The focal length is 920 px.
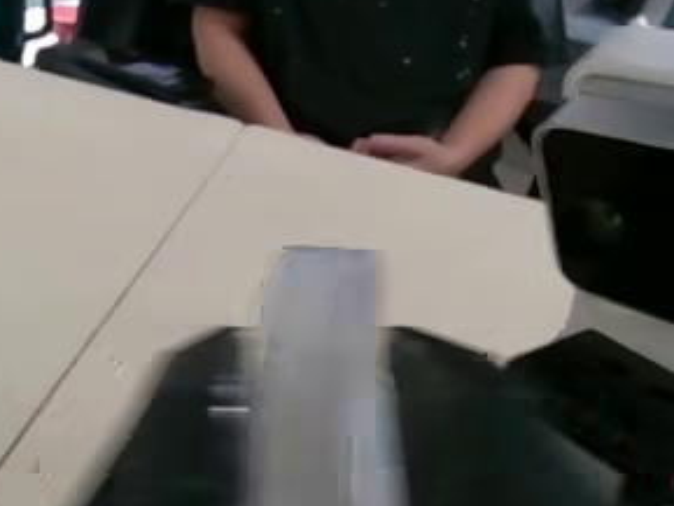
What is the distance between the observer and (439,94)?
3.591ft

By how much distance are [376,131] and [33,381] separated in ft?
2.576

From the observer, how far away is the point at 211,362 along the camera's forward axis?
92 mm

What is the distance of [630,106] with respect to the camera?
161mm

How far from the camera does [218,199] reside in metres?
0.536

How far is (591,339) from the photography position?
0.608 feet

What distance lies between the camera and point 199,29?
1087 millimetres

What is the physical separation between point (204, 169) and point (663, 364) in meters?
0.419

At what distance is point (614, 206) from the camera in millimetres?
166

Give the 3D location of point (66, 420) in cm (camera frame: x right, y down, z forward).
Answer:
(-10.1, 6.3, 33.3)

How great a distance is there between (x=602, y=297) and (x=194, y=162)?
424 millimetres

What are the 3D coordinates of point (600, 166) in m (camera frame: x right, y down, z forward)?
(0.044, -0.014, 0.163)

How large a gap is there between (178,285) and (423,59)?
0.704m

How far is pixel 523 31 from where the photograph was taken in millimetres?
1102

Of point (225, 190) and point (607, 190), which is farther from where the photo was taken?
point (225, 190)

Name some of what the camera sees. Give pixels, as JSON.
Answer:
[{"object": "white plunger", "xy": [316, 404]}]
